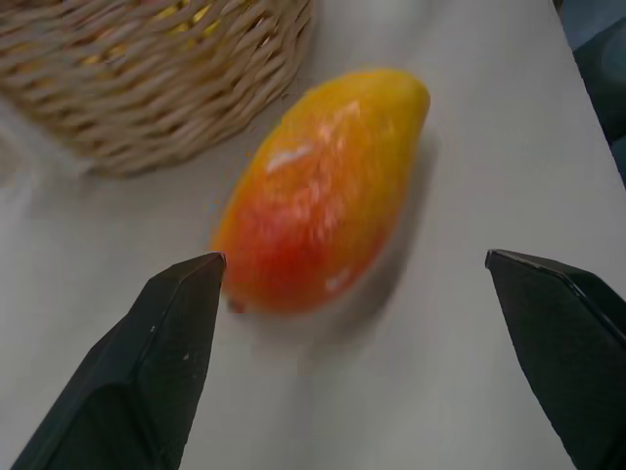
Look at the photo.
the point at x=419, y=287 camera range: 15.5 cm
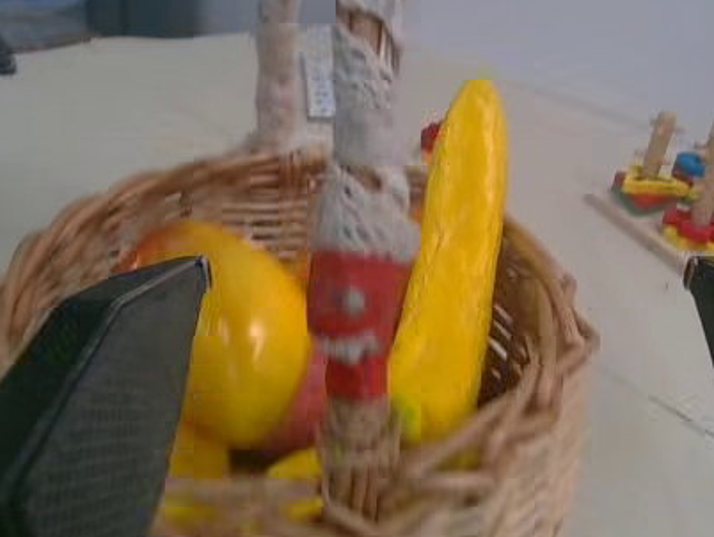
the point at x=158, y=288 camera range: 8.8 cm
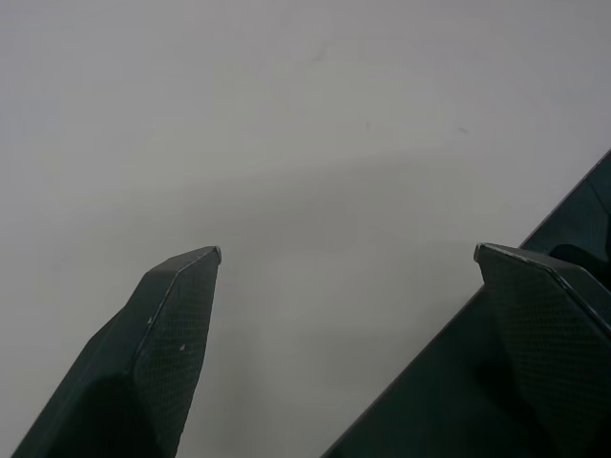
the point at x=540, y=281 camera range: 7.3 cm
